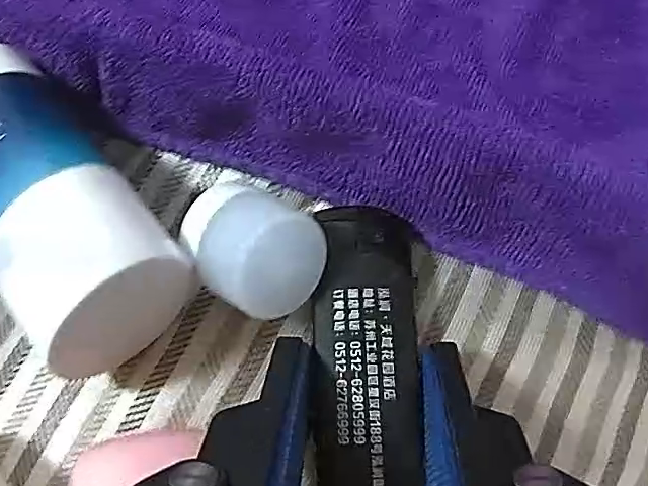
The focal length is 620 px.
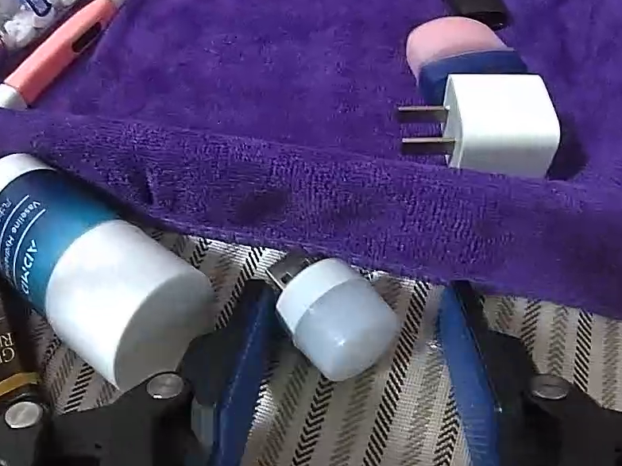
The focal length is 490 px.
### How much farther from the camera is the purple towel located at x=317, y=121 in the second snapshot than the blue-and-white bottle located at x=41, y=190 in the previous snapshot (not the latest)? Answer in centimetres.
5.6

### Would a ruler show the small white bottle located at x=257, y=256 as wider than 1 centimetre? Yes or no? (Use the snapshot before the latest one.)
Yes

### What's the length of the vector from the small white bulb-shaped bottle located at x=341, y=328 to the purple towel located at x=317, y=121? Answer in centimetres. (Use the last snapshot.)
7.6

